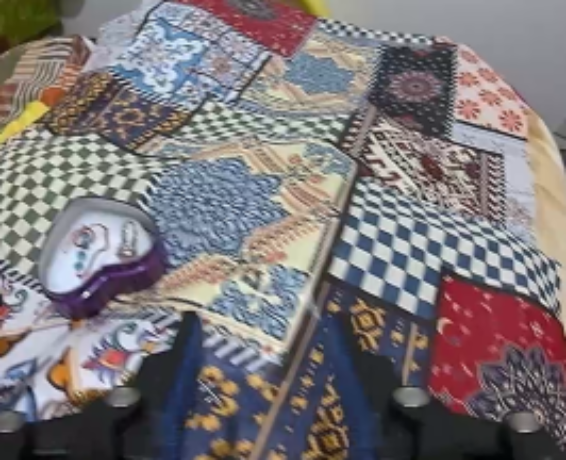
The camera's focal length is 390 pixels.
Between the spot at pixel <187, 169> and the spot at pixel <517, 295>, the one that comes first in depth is the spot at pixel <517, 295>.
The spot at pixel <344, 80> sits 61.7cm from the camera.
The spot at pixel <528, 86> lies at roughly 120.7cm from the camera.
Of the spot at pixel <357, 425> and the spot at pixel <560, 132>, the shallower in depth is the spot at pixel <357, 425>.
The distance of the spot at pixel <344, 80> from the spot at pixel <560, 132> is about 127.3cm.
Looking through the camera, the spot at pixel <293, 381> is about 21.4cm away.
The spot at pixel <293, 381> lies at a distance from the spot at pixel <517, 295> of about 20.4cm.
